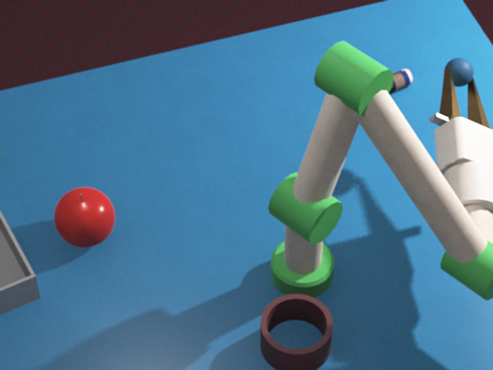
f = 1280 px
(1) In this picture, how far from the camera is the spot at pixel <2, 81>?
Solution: 2.81 m.
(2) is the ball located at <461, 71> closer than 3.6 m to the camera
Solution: Yes.
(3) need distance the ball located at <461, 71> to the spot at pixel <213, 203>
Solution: 0.39 m.
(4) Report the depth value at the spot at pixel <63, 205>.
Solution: 1.71 m.
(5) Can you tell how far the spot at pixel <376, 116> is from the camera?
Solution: 1.51 m.
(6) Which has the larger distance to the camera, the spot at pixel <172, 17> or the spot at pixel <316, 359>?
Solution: The spot at pixel <172, 17>.
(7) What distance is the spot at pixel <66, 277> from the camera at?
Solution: 1.72 m.
